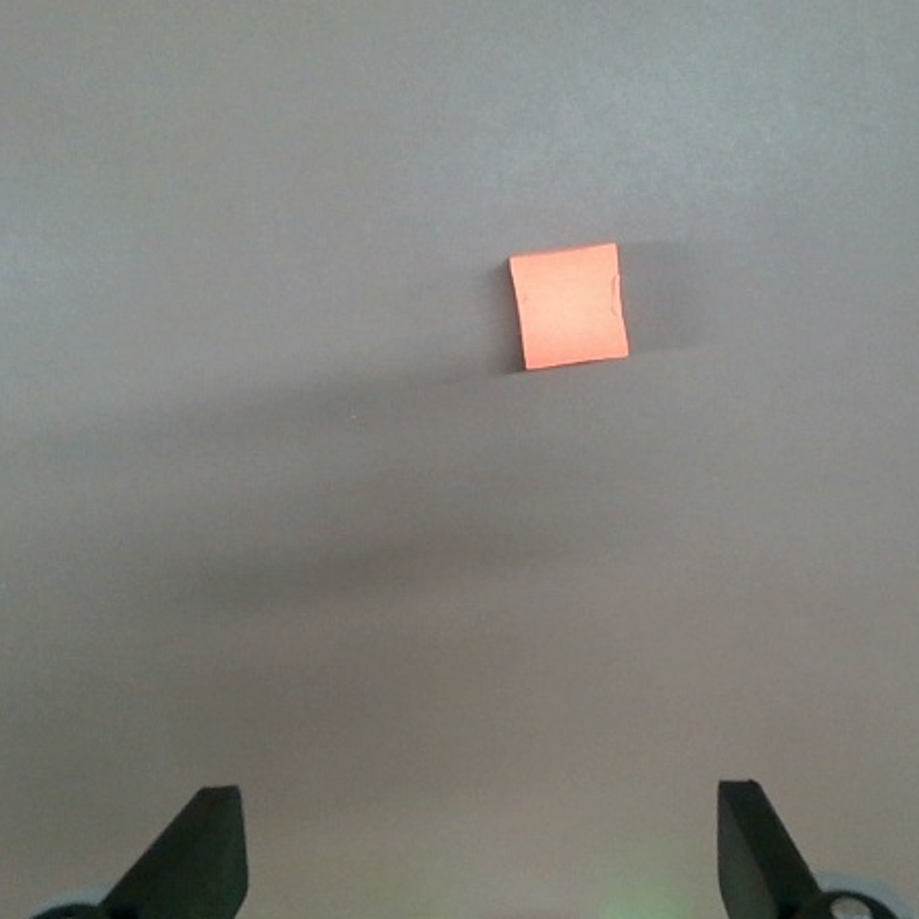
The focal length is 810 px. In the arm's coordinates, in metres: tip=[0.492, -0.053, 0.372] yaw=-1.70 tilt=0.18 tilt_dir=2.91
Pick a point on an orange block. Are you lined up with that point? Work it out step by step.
Orange block: at (568, 290)
Going straight down, the gripper lands at: (522, 425)
Gap right in the image: about 0.029 m
Gap up in the image: about 0.087 m
Image right, in the arm's axes = (cos(yaw), sin(yaw)) = (cos(-1.70), sin(-1.70)) = (-0.129, -0.992)
Image up, in the arm's axes = (-sin(yaw), cos(yaw)) = (0.992, -0.129)
Move = gap right * image right + gap up * image up = 0.029 * (-0.129, -0.992) + 0.087 * (0.992, -0.129) = (0.083, -0.040) m
New position = tip + move = (0.492, -0.053) + (0.083, -0.040) = (0.575, -0.093) m
Distance to move = sqrt(0.083^2 + (-0.040)^2) = 0.092 m
Lined up (within 0.02 m)? 0.092 >= 0.02, so no
